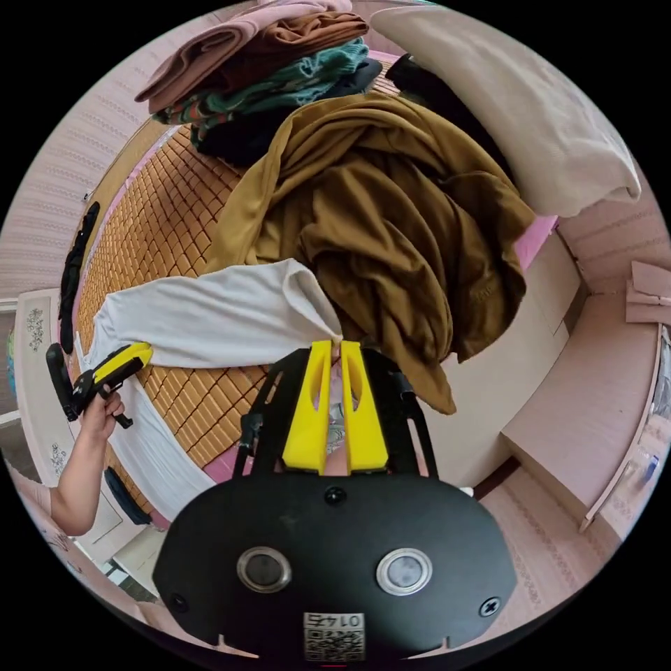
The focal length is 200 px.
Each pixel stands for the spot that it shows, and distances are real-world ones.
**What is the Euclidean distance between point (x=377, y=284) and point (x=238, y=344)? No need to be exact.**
~17 cm.

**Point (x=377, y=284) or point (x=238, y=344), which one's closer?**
Point (x=377, y=284).

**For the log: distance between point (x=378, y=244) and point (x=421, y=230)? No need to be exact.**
~4 cm.

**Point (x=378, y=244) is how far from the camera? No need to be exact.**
~14 cm.

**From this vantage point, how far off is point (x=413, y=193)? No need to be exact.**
~13 cm.

